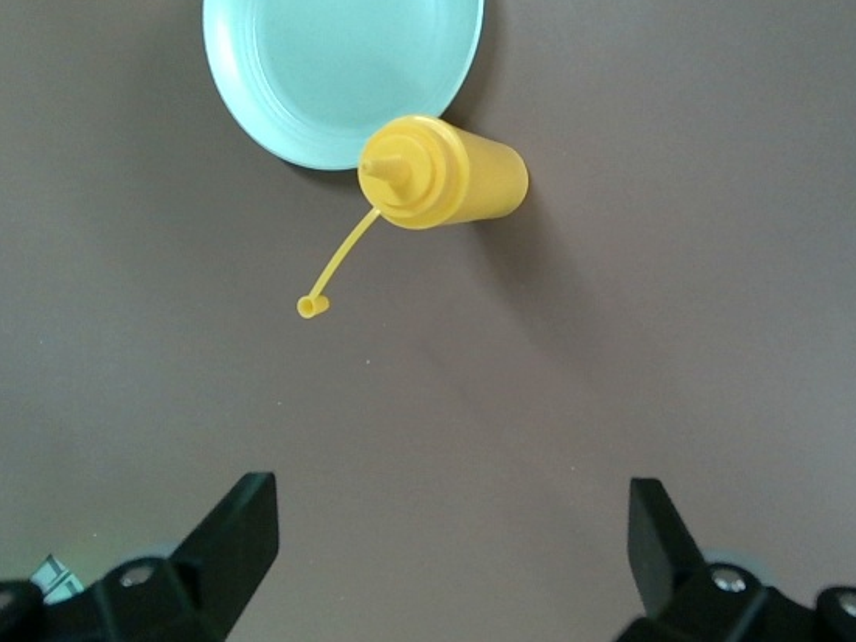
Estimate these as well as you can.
Teleop check: in the wrist view, should I jog up or down to line up with the yellow squeeze bottle, and how far?
1: down 8.9 cm 2: up 8.9 cm
2: up 8.9 cm

In tool terms, how much left/right and up/down until the tool tip points at the mint-green plate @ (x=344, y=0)?
1: left 8.8 cm / up 21.0 cm 2: left 8.8 cm / down 21.0 cm 3: right 8.8 cm / down 21.0 cm 4: right 8.8 cm / up 21.0 cm
1: left 8.8 cm / up 21.0 cm

Left/right offset of the yellow squeeze bottle with respect to the end effector?
Left 1.5 cm.

How far forward until the jaws are level with the yellow squeeze bottle?
1: 17.4 cm 2: 11.9 cm 3: 8.1 cm 4: 5.6 cm
3: 8.1 cm

